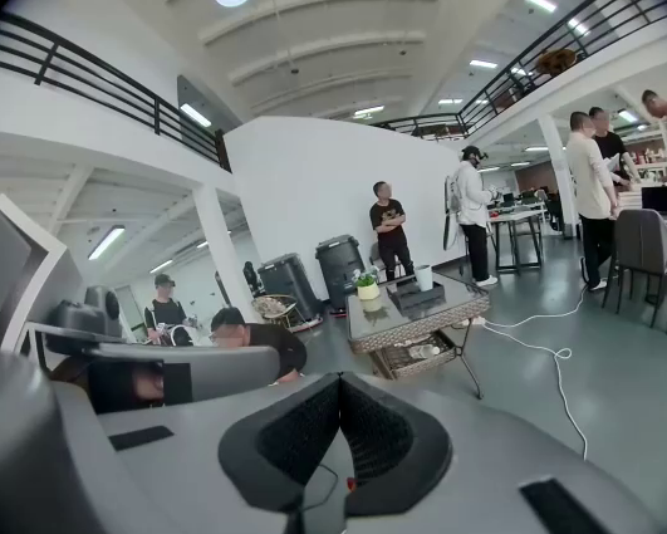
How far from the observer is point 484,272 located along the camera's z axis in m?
1.919

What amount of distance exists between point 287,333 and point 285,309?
0.609 m

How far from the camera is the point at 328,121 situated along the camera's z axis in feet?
9.496

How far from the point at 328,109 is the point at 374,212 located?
5.997 metres

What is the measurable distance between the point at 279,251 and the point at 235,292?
1.087m

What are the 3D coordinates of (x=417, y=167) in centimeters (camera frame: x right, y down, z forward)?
(145.8, -176.3, 298.2)

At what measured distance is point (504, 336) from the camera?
3.523 feet

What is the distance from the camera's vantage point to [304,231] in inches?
122.66

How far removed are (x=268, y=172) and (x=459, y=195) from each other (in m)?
2.890

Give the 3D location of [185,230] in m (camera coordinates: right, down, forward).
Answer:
(-3.507, -0.909, 3.851)

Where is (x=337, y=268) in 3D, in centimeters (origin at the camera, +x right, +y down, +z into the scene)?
(4.8, 1.5, 244.3)

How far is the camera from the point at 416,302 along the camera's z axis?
0.788m

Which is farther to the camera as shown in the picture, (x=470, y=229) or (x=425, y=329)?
(x=470, y=229)

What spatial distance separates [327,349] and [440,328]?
1452 millimetres

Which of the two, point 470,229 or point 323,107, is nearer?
point 470,229

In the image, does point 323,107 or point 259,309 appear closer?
point 259,309

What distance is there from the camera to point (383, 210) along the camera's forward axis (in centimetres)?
241.5

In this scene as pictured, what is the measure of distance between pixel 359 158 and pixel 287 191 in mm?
1338

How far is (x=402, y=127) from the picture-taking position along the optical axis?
457.3 cm

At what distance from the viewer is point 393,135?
2.920 m

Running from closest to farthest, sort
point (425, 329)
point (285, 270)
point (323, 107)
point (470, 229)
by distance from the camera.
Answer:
point (425, 329), point (470, 229), point (285, 270), point (323, 107)

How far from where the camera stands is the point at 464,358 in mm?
752

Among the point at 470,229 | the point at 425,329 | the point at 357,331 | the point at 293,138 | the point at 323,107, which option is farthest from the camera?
the point at 323,107
